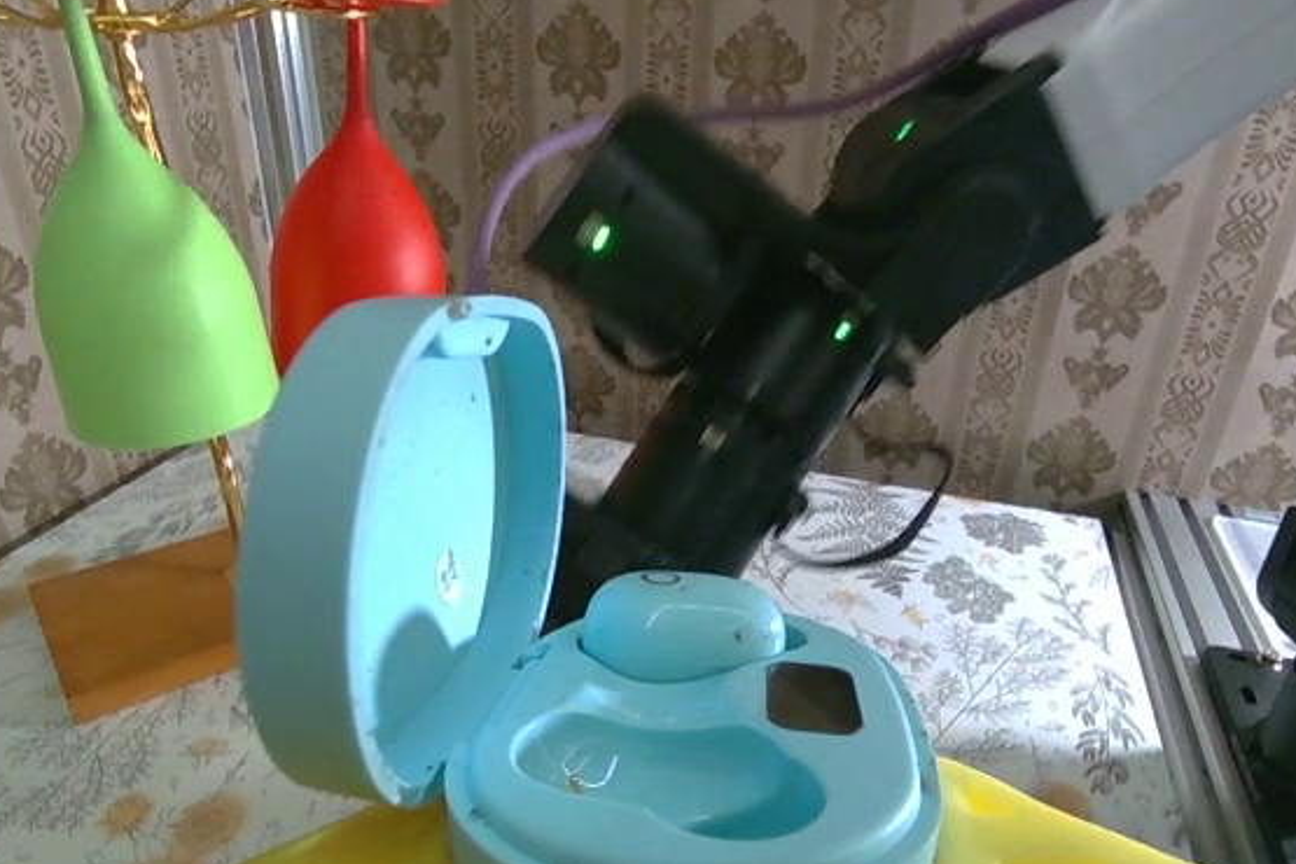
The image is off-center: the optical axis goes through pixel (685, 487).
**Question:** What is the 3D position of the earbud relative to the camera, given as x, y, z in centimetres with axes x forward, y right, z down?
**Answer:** 8.7, -0.2, 1.3

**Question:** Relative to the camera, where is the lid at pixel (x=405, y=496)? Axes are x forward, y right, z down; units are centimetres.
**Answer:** 7.9, -2.4, 0.1

